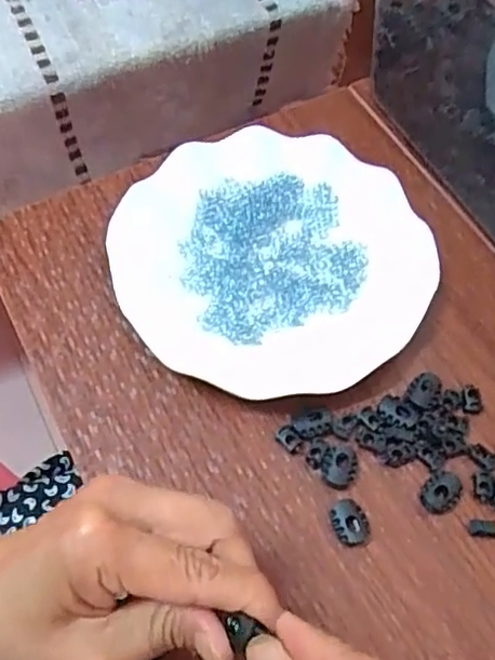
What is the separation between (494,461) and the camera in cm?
34.1

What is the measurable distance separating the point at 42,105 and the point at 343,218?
0.894 feet

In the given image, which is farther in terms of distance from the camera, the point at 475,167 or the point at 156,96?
the point at 156,96

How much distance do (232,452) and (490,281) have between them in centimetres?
19.6

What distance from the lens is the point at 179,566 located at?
0.227m

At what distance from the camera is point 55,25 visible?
52.6cm

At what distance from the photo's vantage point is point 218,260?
0.387 meters

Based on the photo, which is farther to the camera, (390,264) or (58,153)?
(58,153)

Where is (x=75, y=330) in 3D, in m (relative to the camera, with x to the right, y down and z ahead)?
(-0.101, 0.000, 0.377)

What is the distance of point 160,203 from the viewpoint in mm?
393

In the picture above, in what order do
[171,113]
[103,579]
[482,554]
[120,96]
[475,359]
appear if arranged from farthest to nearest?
1. [171,113]
2. [120,96]
3. [475,359]
4. [482,554]
5. [103,579]

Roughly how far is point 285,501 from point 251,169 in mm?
208

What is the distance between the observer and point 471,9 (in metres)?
0.436

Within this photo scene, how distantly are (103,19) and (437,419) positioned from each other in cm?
42.2

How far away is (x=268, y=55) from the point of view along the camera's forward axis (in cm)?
58.8

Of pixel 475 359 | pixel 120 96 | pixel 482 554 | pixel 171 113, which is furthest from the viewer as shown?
pixel 171 113

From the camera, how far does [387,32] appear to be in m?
0.418

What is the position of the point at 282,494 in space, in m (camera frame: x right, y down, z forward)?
(0.018, 0.086, 0.338)

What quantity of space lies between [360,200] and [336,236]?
0.028 metres

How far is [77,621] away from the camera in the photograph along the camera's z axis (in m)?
0.233

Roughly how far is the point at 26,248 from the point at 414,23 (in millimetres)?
285

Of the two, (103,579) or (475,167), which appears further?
(475,167)

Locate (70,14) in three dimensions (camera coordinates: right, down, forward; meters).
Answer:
(-0.147, -0.263, 0.534)
